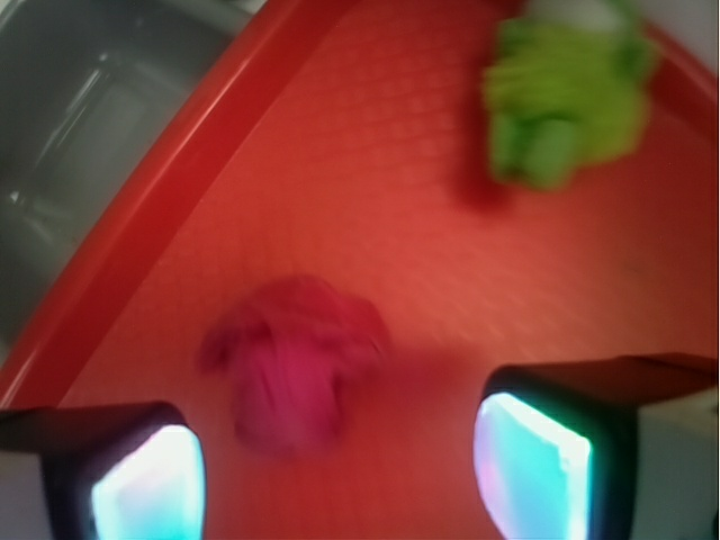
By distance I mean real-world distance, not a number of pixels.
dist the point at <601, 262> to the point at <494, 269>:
3cm
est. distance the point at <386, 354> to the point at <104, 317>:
10cm
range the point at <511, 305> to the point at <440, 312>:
2cm
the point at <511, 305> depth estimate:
11cm
